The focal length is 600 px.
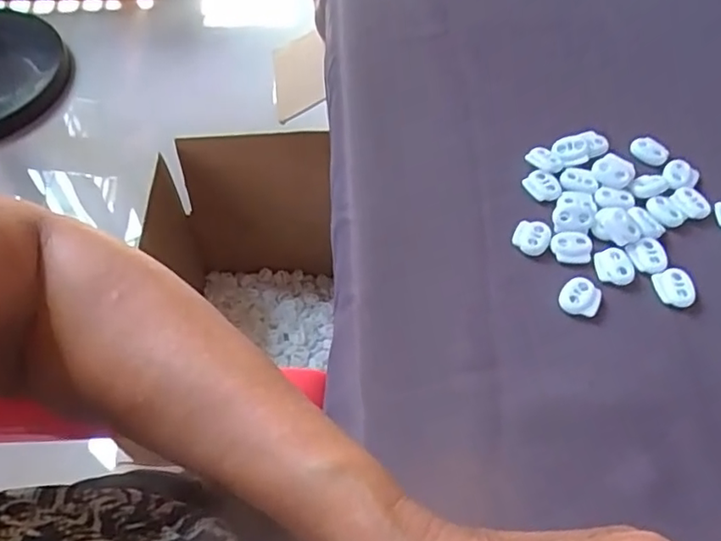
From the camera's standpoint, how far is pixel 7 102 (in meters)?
1.368

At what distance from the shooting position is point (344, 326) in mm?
311

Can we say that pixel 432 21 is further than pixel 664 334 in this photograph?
Yes

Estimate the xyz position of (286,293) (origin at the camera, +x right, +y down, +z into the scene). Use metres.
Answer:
(-0.109, 0.034, 0.877)

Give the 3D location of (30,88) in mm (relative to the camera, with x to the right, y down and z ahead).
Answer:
(-739, -408, 1342)

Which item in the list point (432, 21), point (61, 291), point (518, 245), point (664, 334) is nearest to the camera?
point (61, 291)

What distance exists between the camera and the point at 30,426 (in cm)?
30.7

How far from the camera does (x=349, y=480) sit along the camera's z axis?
211 millimetres

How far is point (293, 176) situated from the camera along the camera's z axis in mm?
811

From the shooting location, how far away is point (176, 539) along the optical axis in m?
0.271

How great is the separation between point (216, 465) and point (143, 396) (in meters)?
0.041

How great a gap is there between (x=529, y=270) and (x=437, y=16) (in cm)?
23.5

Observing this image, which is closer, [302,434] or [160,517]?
[302,434]

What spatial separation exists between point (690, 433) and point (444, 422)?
112 millimetres

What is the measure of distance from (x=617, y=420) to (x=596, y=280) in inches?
3.04

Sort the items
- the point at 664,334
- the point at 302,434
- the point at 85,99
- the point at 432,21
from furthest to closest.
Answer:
the point at 85,99
the point at 432,21
the point at 664,334
the point at 302,434

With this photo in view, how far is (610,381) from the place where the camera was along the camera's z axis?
286 millimetres

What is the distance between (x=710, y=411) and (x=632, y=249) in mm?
93

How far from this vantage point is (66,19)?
140.1 cm

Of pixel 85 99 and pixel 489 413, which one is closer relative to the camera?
pixel 489 413

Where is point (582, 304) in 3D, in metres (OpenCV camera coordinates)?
(0.114, 0.018, 0.307)

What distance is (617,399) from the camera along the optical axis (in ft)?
0.920

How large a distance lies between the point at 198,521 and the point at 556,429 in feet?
0.565
